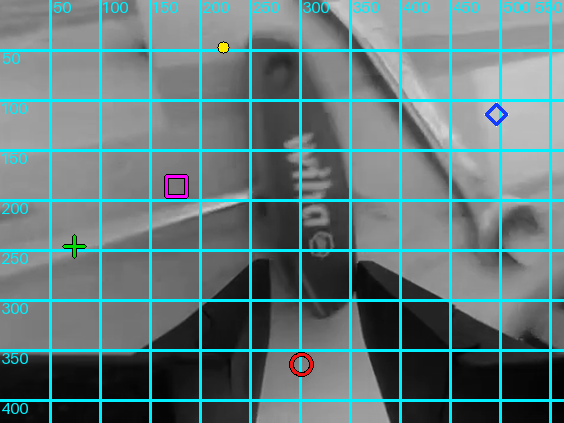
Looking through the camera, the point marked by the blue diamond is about 131 millimeters away.
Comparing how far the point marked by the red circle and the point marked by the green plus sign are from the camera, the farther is the point marked by the red circle.
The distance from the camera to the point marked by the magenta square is 102 millimeters.
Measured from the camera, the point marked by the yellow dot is 104 millimeters away.
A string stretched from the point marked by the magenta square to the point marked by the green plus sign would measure 30 millimeters.
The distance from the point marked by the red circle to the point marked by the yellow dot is 95 millimeters.
